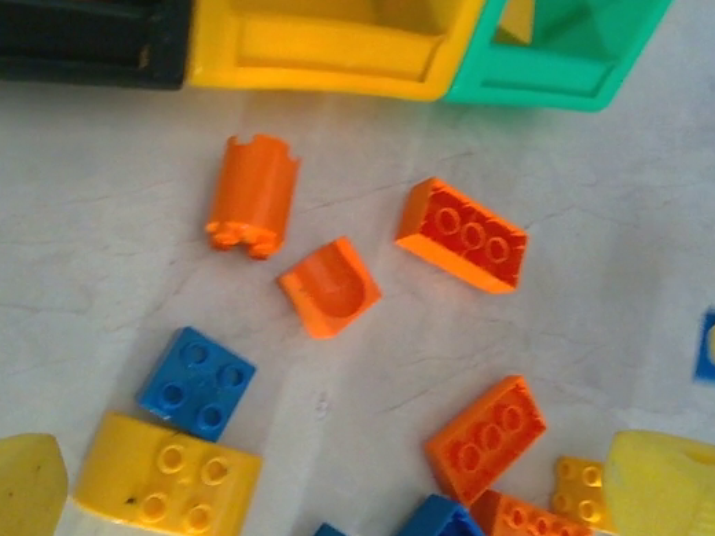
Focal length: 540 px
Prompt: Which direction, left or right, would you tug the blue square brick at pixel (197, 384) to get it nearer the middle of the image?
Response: Right

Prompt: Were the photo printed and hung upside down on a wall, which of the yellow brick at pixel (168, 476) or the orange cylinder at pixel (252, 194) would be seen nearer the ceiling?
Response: The yellow brick

